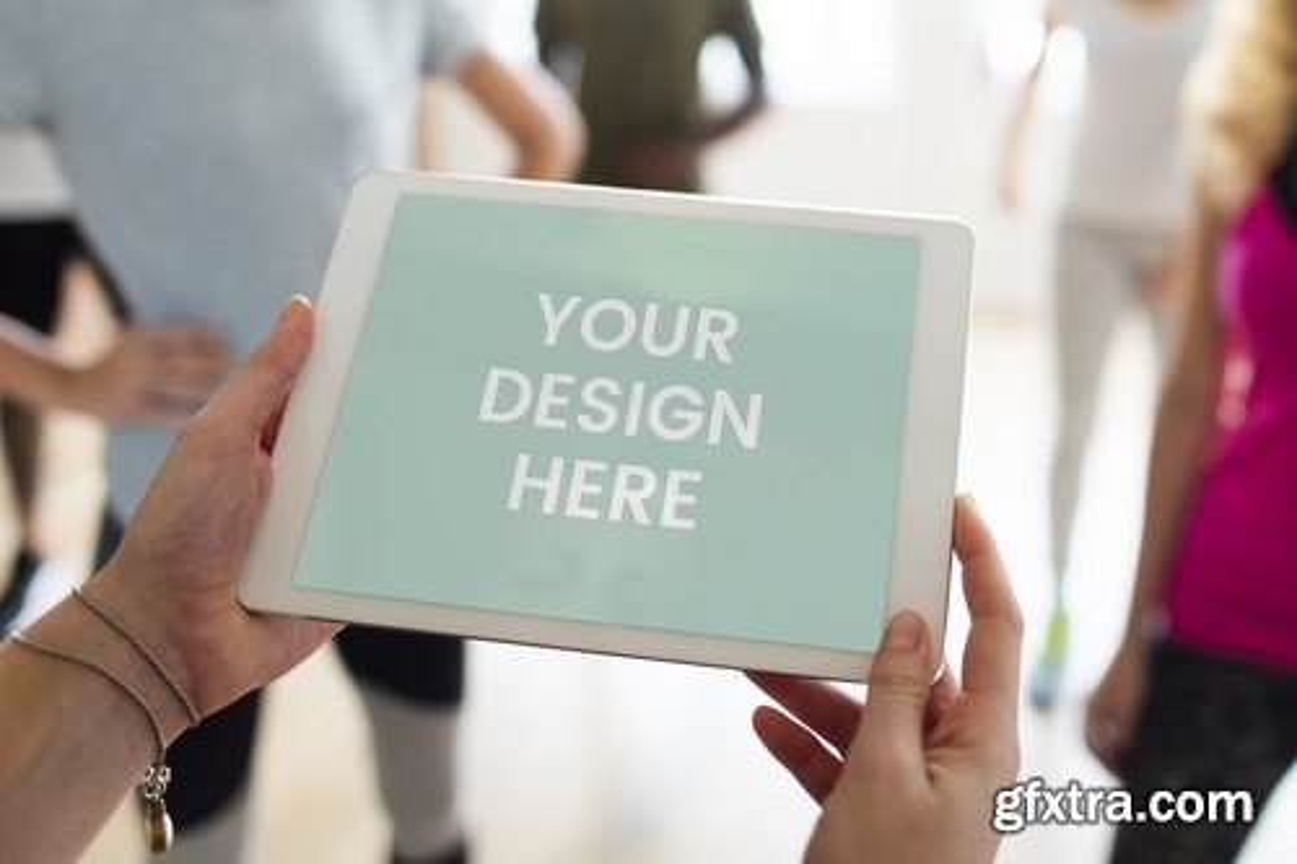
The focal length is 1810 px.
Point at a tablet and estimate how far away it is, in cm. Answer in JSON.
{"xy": [621, 424], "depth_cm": 53.9}
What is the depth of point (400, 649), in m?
0.790
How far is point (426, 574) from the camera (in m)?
0.533
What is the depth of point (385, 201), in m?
0.585
